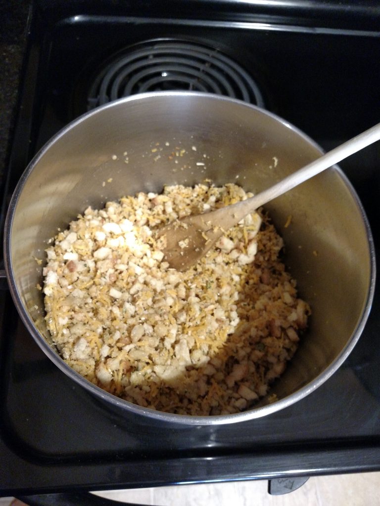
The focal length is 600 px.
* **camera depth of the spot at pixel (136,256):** 523mm
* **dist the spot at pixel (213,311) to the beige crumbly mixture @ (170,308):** 36mm
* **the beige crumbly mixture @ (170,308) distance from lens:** 495mm
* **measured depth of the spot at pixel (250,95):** 536mm
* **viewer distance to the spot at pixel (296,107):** 541mm
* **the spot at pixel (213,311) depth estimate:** 496mm
